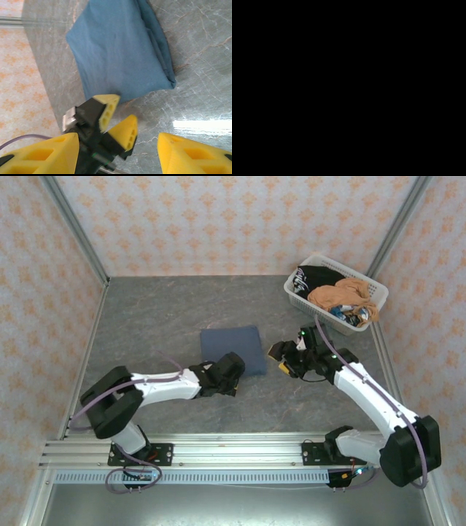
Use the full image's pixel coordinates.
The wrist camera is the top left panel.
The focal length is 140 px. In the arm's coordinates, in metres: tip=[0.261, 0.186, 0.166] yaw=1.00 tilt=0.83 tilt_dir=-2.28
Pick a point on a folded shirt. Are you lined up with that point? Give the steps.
Folded shirt: pixel (116, 47)
Going straight down, the gripper lands at: (200, 85)
Offset right in the image: about -0.140 m
Offset up in the image: about 0.043 m
Image right, in the arm's axes = (cos(yaw), sin(yaw)) = (cos(1.00), sin(1.00)) = (0.540, 0.841)
Image up, in the arm's axes = (-sin(yaw), cos(yaw)) = (-0.841, 0.540)
Move = offset right * image right + offset up * image up = -0.140 * (0.540, 0.841) + 0.043 * (-0.841, 0.540) = (-0.112, -0.095) m
New position = tip + move = (0.261, 0.186) + (-0.112, -0.095) = (0.149, 0.091) m
Length of the move = sqrt((-0.112)^2 + (-0.095)^2) = 0.147 m
Lined up (within 0.02 m)? 0.147 >= 0.02, so no
